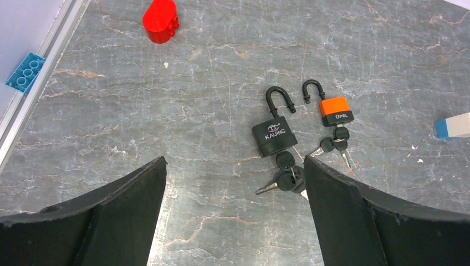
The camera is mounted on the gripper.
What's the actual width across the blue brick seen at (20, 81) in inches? 1.2 inches
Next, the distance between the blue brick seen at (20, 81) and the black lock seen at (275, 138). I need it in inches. 15.7 inches
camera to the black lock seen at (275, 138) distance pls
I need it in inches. 13.7 inches
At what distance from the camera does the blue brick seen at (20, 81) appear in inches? 14.5 inches
